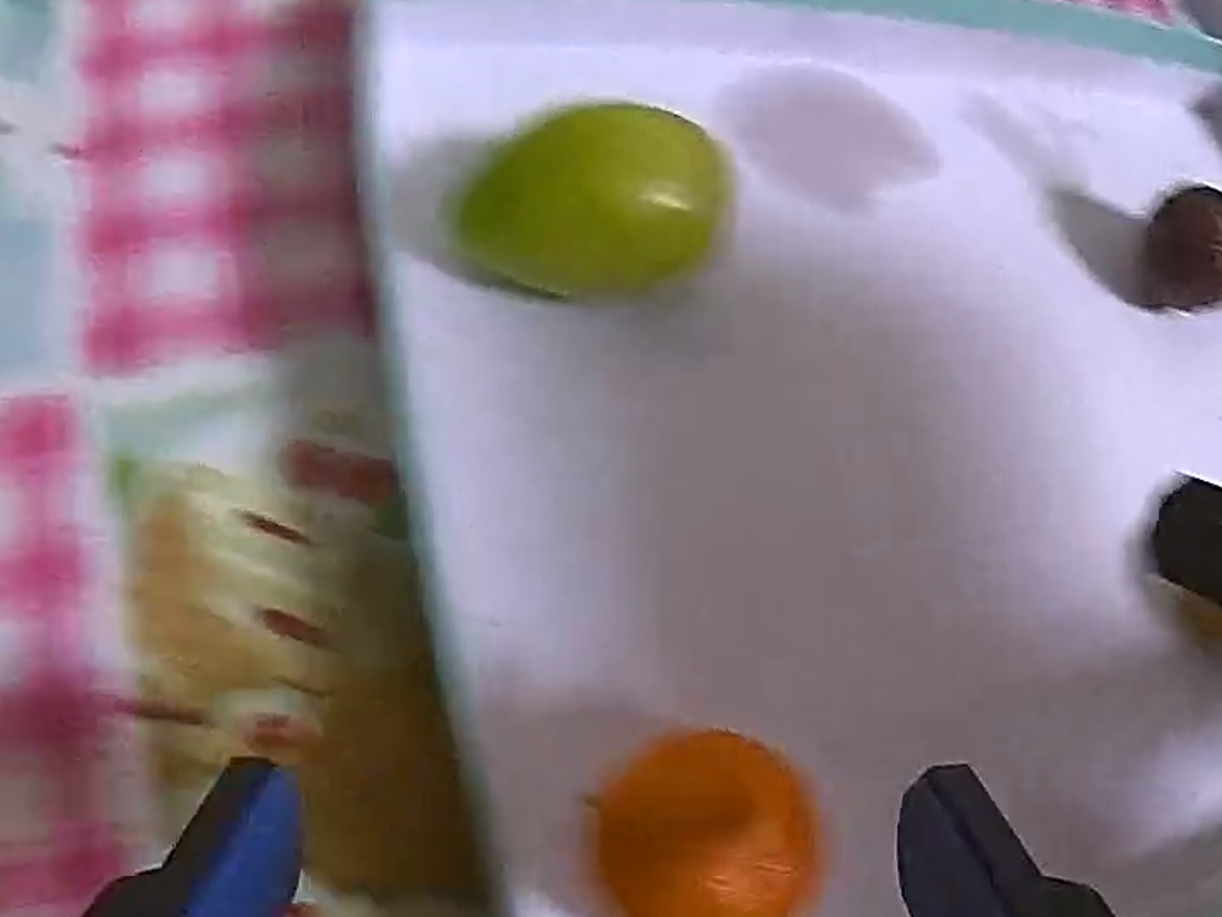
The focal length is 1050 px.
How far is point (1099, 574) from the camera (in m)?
0.207
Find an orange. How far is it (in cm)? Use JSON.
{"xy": [705, 864], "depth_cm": 13.9}
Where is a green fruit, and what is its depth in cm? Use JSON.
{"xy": [591, 198], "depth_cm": 17.9}
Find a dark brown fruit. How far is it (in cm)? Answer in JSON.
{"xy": [1197, 250], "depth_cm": 22.3}
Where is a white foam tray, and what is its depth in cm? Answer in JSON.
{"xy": [915, 386], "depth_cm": 21.6}
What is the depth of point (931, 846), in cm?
9.7
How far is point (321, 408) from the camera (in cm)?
18.8
